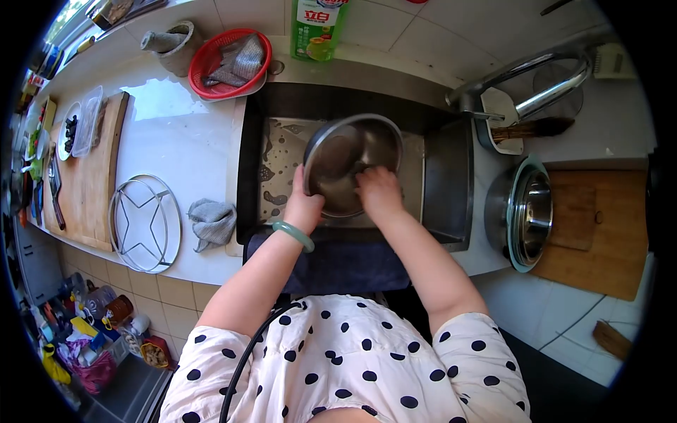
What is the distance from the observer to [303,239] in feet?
1.06

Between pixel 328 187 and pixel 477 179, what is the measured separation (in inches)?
15.66

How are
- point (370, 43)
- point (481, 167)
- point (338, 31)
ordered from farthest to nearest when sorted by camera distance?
point (481, 167)
point (370, 43)
point (338, 31)

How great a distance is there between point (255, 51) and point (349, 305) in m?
0.49

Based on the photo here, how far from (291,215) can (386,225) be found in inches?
6.21

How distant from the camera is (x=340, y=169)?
18.32 inches

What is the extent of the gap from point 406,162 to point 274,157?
0.40 metres

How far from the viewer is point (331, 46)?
0.34m

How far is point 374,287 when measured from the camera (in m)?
0.43

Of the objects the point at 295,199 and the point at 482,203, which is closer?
the point at 295,199

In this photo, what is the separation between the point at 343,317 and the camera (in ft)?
1.01

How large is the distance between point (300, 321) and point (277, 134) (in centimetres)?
51.9

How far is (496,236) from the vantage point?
0.46 metres

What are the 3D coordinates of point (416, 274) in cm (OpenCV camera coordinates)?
(13.6, 11.5, 31.9)

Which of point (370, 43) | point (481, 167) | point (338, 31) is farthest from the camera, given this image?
point (481, 167)

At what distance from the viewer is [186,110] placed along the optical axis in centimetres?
35.6

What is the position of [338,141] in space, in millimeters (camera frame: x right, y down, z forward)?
(14, -132, 451)

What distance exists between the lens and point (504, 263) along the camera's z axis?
46.5cm

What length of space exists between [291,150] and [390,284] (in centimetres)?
45.0

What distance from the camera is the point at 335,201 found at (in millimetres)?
471

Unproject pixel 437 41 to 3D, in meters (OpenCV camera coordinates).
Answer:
(0.262, -0.402, 0.379)

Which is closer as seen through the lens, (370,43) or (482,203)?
(370,43)

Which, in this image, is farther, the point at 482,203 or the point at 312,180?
the point at 482,203
